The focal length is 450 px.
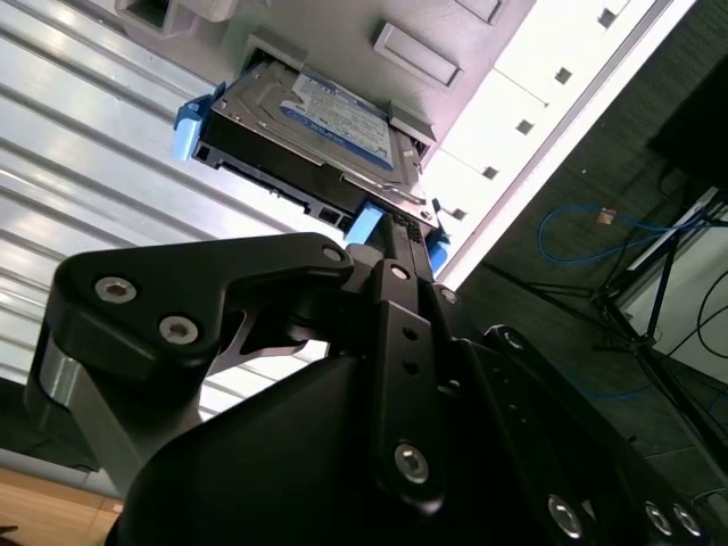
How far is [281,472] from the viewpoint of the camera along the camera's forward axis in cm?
6.3

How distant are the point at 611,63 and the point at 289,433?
330mm

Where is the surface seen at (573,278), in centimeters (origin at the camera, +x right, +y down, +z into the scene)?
(64.5, 2.3, 137.1)

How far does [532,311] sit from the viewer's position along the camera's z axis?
1.426 m

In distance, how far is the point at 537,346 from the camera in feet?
4.914

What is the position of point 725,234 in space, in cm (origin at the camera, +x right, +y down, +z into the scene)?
(94.4, -9.3, 116.1)

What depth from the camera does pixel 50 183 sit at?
0.342 meters

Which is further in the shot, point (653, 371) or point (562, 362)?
point (562, 362)

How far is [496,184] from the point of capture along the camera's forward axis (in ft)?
1.127

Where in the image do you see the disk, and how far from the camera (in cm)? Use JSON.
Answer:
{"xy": [313, 120], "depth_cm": 20.7}

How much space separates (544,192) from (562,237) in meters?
0.160

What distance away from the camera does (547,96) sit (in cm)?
30.8

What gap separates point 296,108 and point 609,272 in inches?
54.82

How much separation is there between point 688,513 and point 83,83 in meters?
0.376

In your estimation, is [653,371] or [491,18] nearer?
[491,18]

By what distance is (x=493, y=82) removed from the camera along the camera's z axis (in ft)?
0.995

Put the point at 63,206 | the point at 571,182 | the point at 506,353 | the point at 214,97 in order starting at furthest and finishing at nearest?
the point at 571,182 > the point at 63,206 > the point at 214,97 > the point at 506,353

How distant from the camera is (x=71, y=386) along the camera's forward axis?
7.5cm
